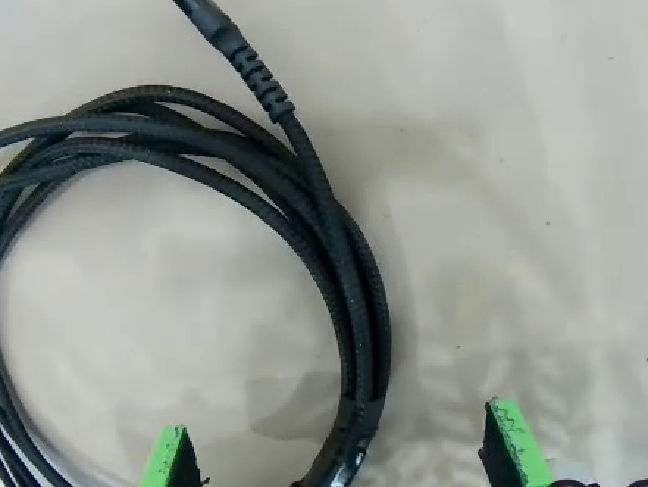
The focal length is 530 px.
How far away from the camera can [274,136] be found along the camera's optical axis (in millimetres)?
136

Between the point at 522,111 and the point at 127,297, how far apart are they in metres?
0.12

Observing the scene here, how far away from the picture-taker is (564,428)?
160mm

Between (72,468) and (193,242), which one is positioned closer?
(193,242)

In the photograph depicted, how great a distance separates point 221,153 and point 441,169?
57mm

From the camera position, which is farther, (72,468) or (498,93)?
(72,468)

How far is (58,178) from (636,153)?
0.534 ft

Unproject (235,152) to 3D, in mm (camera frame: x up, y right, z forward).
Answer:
(22, -22, 128)

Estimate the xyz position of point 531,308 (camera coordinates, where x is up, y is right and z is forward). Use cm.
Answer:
(-1.9, 6.1, 14.7)

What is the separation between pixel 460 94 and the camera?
0.13m

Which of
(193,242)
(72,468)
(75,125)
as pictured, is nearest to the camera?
(75,125)

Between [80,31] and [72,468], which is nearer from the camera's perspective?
[80,31]

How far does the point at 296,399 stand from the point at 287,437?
0.63 inches

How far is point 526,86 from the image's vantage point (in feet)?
0.42

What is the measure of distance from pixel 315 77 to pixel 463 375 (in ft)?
0.32

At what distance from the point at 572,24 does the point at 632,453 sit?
0.15m

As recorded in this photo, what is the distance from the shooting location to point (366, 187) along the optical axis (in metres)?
0.14

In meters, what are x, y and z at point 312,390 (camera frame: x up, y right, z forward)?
(-0.045, -0.004, 0.160)

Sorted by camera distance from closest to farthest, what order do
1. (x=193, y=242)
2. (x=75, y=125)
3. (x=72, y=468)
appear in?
(x=75, y=125)
(x=193, y=242)
(x=72, y=468)

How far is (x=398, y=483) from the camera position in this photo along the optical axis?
17.0 centimetres

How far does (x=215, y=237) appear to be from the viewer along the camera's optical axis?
0.15m

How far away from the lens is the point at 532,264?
0.14 m

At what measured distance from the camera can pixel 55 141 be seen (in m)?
0.13
